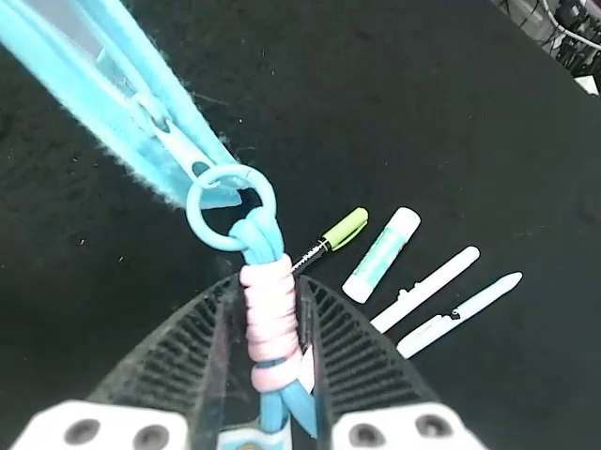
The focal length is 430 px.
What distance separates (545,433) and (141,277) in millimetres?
320

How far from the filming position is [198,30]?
33.1 cm

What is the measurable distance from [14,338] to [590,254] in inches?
17.45

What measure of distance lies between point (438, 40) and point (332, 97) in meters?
0.115

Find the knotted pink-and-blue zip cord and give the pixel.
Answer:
[268,314]

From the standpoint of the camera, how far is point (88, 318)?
0.282 m

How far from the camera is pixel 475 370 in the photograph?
314 millimetres

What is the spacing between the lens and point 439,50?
37.4 cm

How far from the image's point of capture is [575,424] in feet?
1.081

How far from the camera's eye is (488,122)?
1.218 ft

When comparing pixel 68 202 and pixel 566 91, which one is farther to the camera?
pixel 566 91

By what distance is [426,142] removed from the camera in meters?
0.354

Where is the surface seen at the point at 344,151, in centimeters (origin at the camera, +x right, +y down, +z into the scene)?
(4.0, -5.4, 33.9)

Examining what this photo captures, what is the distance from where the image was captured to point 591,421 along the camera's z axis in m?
0.334

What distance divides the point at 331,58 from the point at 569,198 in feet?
0.787

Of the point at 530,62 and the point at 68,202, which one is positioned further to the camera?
the point at 530,62

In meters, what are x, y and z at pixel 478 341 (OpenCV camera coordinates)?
(0.137, 0.091, 0.318)
